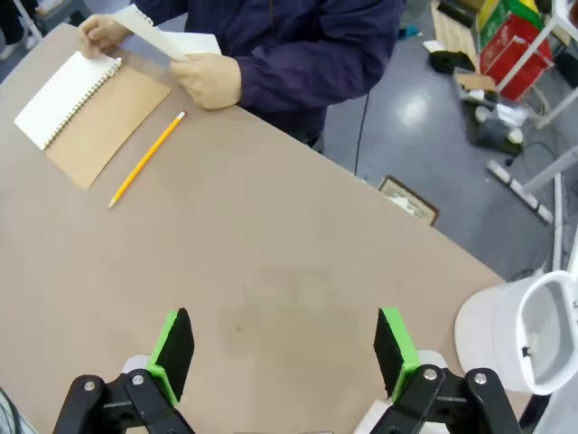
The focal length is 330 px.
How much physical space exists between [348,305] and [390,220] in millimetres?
128

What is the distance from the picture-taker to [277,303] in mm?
395

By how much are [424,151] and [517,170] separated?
623 mm

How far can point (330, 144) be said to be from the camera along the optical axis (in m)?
1.446

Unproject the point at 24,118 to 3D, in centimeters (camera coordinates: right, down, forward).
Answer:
(-50.2, -20.4, 45.6)

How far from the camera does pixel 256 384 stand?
0.366 m

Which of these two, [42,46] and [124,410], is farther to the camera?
[42,46]

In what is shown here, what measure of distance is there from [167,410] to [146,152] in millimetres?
438

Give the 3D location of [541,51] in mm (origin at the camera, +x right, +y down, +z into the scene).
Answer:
(1374, -951, 1213)

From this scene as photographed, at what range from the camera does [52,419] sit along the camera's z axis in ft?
1.079

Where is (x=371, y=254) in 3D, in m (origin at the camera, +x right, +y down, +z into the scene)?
(0.107, 0.037, 0.417)

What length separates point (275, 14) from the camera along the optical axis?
0.443 meters

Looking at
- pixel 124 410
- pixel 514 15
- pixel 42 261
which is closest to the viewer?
pixel 124 410

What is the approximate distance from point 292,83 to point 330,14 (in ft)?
0.422

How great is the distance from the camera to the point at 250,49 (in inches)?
20.49

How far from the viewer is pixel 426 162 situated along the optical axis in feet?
4.768

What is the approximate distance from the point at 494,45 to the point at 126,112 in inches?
80.09

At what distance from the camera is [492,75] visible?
5.104 feet

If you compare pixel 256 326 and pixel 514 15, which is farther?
pixel 514 15

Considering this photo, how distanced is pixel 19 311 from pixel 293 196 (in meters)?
0.455

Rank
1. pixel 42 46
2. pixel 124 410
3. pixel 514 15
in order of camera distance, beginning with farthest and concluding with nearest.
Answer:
pixel 514 15, pixel 42 46, pixel 124 410

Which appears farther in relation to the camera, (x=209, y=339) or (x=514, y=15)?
(x=514, y=15)

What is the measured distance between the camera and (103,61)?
0.488 meters
